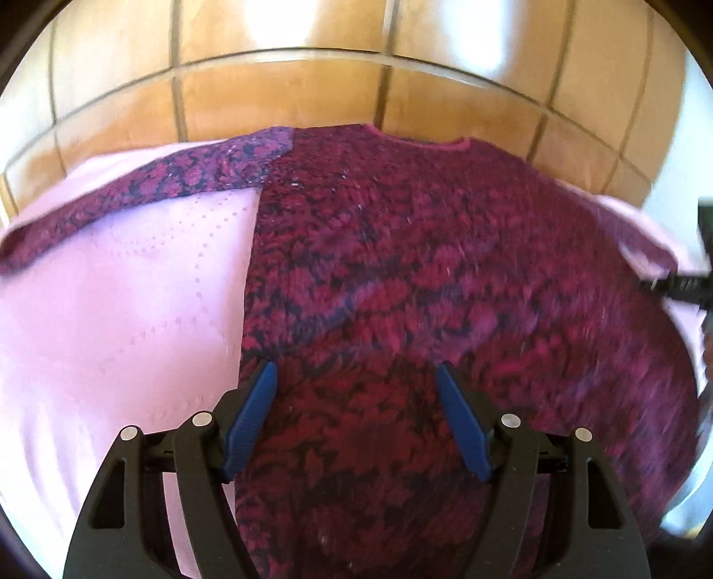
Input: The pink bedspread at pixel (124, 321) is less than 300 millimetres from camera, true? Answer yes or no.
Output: Yes.
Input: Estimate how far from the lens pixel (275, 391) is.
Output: Around 11 centimetres.
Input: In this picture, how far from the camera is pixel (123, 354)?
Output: The camera is 12 centimetres from pixel (123, 354).
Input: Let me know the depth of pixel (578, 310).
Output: Somewhere near 14 centimetres.
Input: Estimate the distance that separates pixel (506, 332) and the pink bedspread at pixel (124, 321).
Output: Somewhere around 23 centimetres.
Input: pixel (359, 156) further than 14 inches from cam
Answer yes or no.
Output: No.
